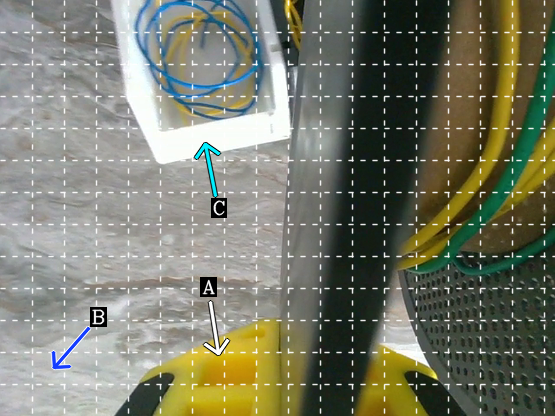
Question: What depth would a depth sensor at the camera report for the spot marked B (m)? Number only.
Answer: 0.31

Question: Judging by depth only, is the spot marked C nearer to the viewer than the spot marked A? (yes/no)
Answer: No

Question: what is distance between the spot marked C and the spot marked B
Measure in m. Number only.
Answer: 0.25

